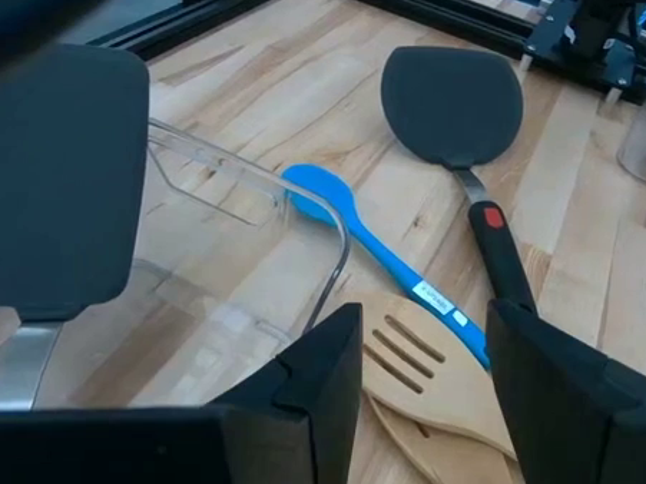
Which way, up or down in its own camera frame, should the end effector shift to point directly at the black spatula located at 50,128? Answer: That's a move up.
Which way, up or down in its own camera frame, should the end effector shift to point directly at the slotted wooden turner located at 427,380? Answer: That's a move down.
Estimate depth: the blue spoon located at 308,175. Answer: Depth: 34.6 cm.
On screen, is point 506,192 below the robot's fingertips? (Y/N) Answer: N.
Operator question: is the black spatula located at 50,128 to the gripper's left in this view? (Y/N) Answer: Y
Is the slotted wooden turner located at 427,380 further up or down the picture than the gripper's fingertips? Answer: In the picture, the slotted wooden turner located at 427,380 appears further down.
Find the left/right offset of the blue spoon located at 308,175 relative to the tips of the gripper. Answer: About 6.9 cm left, I think.
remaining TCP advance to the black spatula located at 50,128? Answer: About 11.0 cm.
